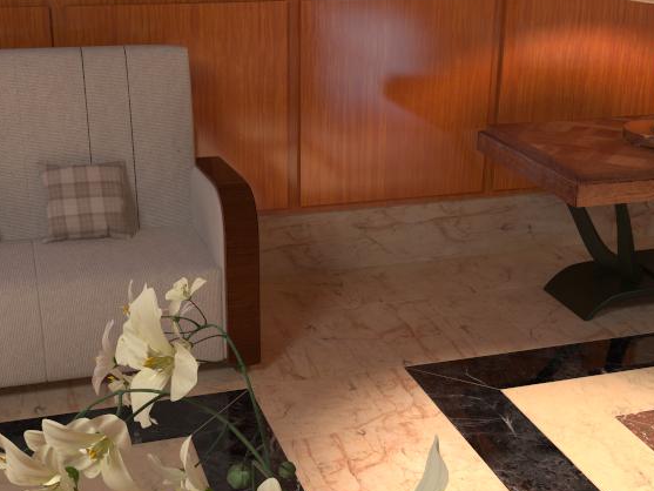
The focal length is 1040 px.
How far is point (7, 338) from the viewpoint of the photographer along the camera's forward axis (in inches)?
116

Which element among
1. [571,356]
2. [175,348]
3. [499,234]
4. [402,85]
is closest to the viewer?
[175,348]

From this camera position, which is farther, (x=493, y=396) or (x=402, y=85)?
(x=402, y=85)

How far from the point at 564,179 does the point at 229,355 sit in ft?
3.90

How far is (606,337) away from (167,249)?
59.6 inches

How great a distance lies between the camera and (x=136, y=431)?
291cm

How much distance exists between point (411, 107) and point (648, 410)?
147 cm

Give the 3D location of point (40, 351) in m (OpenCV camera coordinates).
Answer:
(-0.82, 0.30, 2.99)

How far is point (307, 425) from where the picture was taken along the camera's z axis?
2.95 m

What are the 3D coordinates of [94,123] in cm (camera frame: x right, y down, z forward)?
(-72, -38, 327)

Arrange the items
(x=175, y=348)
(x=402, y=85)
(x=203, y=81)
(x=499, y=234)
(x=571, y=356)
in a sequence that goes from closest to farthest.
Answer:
(x=175, y=348)
(x=571, y=356)
(x=203, y=81)
(x=402, y=85)
(x=499, y=234)

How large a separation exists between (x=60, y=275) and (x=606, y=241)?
8.03 ft

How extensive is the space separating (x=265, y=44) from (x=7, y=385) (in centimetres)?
147

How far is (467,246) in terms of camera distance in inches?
167

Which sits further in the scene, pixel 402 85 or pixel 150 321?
pixel 402 85

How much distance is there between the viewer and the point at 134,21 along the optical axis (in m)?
3.51

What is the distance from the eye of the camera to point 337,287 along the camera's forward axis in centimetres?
393

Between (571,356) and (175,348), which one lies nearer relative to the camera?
(175,348)

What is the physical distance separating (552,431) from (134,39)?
1868 millimetres

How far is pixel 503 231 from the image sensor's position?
428 centimetres

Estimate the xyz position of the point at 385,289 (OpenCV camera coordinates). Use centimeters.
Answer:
(22, 17, 391)

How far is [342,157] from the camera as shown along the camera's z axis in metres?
3.90

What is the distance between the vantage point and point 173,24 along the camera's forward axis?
11.6 ft
